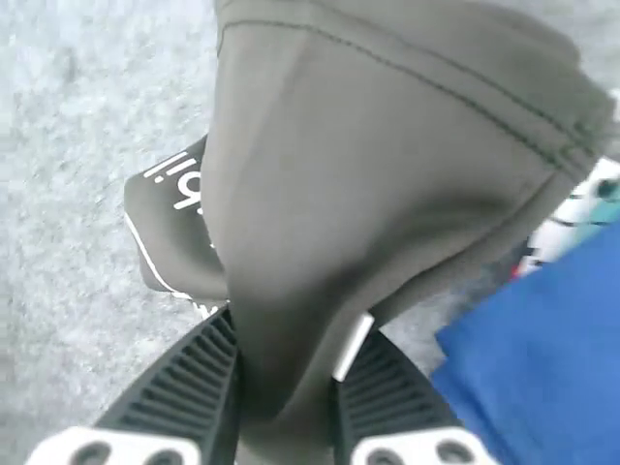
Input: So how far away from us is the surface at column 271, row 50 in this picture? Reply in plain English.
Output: The surface at column 271, row 50 lies at roughly 0.091 metres from the camera.
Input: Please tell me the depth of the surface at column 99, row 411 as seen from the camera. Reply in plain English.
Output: The camera sees the surface at column 99, row 411 at a depth of 0.268 metres.
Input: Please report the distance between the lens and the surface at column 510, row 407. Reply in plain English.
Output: The image puts the surface at column 510, row 407 at a depth of 0.185 metres.
